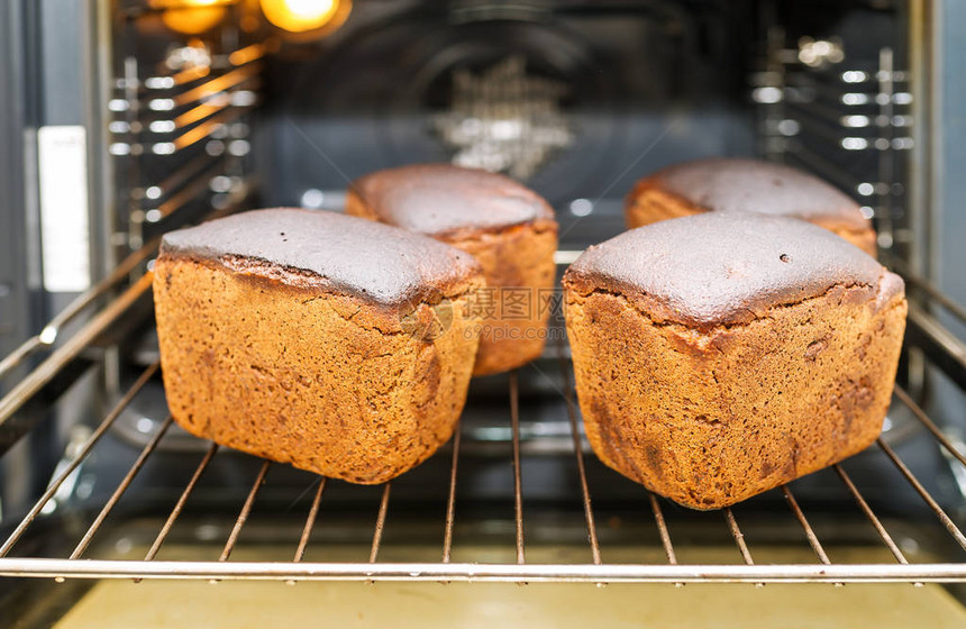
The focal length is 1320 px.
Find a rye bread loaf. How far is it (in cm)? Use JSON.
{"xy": [732, 351], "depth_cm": 69.2}
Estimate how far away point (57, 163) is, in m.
0.868
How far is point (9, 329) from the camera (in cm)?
84.6
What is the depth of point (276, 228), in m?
0.761
